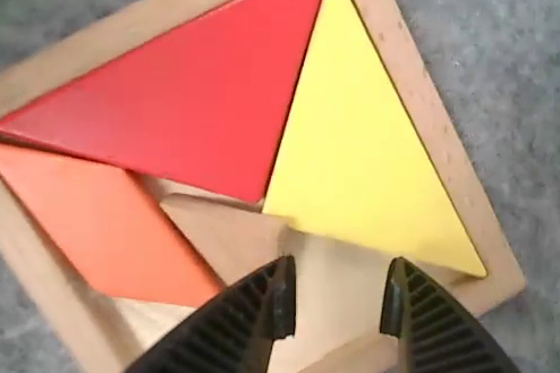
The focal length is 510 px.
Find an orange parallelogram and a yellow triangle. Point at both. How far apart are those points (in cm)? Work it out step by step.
Orange parallelogram: at (104, 221), depth ≈ 13.7 cm
Yellow triangle: at (354, 149), depth ≈ 14.3 cm
Gap in the image plane ≈ 6.9 cm
Depth gap = 14.3 − 13.7 = 0.6 cm
Distance = √(gap in the image plane² + depth gap²) = √(6.9² + 0.6²) = 6.9 cm
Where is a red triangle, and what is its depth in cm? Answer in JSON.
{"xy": [179, 109], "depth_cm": 13.5}
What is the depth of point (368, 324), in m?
0.157
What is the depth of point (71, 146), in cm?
13.3
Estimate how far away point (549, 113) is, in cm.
16.0
